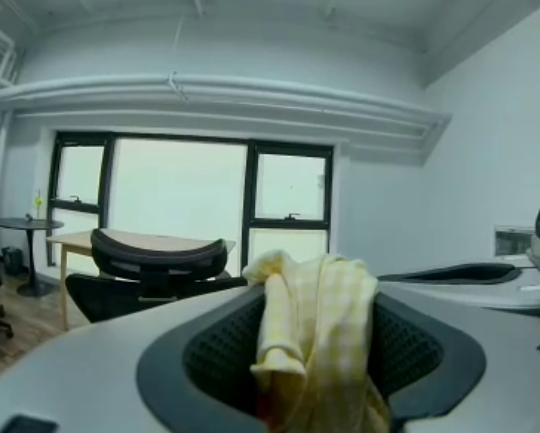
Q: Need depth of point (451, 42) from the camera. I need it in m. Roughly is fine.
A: Depth: 1.52 m.
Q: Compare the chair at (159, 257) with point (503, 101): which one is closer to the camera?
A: The chair at (159, 257).
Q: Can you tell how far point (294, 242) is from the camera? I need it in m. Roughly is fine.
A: Looks like 2.70 m.
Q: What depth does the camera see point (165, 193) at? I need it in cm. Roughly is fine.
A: Roughly 267 cm from the viewpoint.
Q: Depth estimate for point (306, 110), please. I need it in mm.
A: Depth: 2120 mm.
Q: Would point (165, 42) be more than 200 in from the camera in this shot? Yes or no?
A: no
